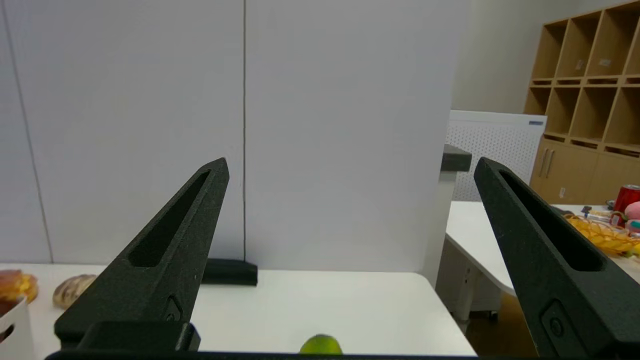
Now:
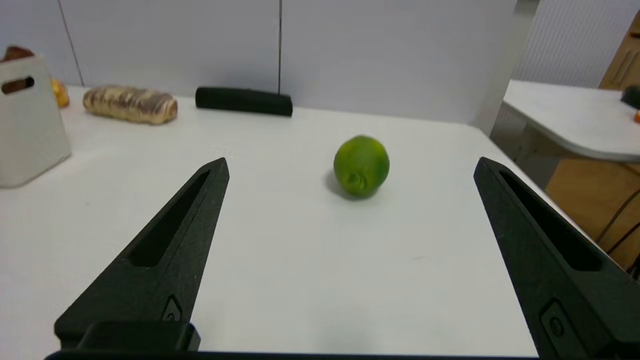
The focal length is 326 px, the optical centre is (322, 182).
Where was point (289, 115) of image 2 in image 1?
[254, 284]
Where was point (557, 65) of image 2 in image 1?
hidden
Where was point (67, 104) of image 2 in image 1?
[36, 296]
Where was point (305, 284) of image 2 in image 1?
out of view
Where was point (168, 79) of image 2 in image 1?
hidden
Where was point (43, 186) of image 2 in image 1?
out of view
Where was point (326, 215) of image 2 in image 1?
out of view
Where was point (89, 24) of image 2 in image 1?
[66, 211]
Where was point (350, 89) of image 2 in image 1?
[309, 251]
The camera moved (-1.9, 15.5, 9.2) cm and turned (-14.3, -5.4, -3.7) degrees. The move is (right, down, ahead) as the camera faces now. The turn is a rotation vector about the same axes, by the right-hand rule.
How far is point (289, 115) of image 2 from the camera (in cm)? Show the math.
Same point in image 1: (254, 284)
Lens distortion: small
With the camera's turn undone = (254, 284) rotated by (14.3, 5.4, 3.7) degrees = (284, 195)
Parallax in y = 195 - 115 = 80 px
Pixels from centre = 195 - 182 = 13 px
Depth = (focal length × move down - pixels from centre × move ahead) / parallax = (326 × 15.5 - 13 × 9.2) / 80 = (5053 - 119.6) / 80 = 4933.4 / 80 = 61.7 cm
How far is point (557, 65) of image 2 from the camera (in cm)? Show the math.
Same point in image 1: hidden, so can't triangulate
Estimated depth ≈ 127.9 cm
